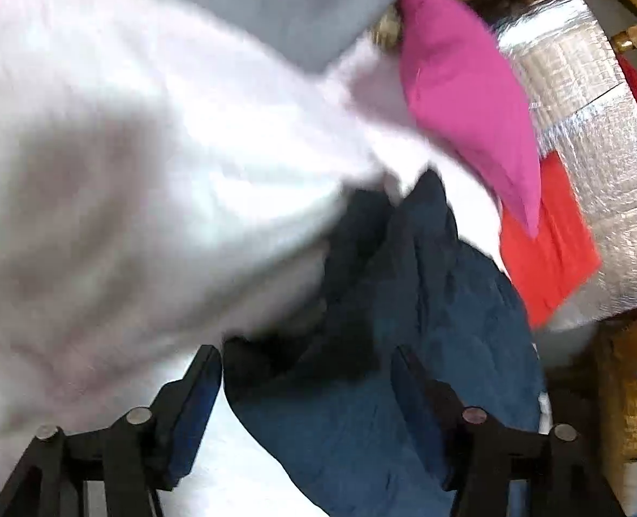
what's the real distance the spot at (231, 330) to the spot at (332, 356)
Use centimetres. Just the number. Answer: 5.2
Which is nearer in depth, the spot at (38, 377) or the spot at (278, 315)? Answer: spot at (38, 377)
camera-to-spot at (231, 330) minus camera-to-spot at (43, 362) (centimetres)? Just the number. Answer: 6.3
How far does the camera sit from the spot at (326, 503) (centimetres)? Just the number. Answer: 13.1
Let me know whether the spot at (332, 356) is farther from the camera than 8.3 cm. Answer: Yes.
